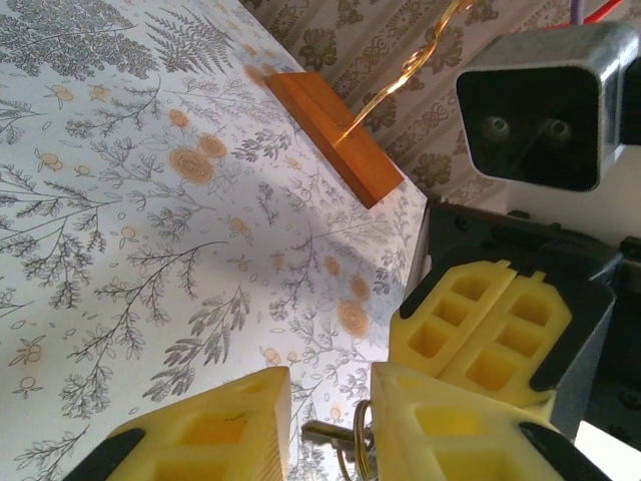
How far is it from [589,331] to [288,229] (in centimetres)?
30.1

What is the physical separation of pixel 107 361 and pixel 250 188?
204mm

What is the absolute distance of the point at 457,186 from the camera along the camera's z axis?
2.259ft

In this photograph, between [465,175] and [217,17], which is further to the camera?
[465,175]

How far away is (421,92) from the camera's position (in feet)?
2.060

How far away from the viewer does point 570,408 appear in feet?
0.349

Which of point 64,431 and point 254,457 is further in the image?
point 64,431

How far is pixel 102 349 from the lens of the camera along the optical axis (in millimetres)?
219

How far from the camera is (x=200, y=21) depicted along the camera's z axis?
0.483 metres

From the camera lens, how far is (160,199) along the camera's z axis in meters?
0.300

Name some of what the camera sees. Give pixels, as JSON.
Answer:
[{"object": "key", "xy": [323, 433]}]

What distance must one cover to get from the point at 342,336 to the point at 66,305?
215 mm

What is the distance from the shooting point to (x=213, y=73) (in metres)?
0.441

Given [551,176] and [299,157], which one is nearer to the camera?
[551,176]

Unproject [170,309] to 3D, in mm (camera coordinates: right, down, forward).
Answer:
(-102, 45, 259)

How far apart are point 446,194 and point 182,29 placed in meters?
0.489

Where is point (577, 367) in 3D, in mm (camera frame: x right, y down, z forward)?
(66, 33, 100)

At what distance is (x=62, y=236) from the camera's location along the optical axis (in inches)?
9.35
